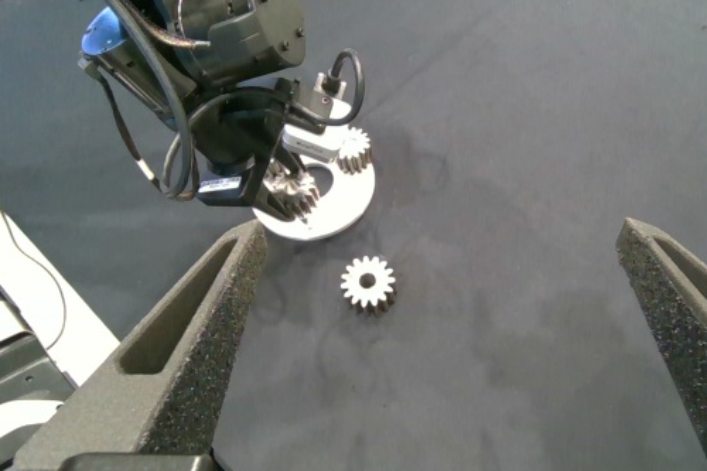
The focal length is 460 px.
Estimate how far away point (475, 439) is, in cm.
39.0
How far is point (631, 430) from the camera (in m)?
0.385
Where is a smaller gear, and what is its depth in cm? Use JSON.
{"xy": [369, 282], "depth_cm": 44.9}
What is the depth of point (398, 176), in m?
0.504
